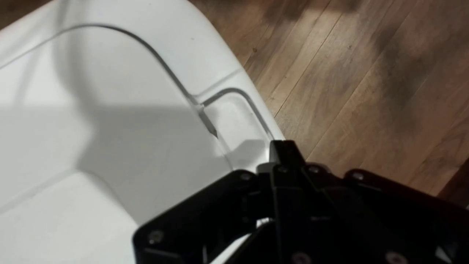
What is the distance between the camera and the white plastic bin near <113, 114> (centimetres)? Its depth is about 18.4 centimetres.
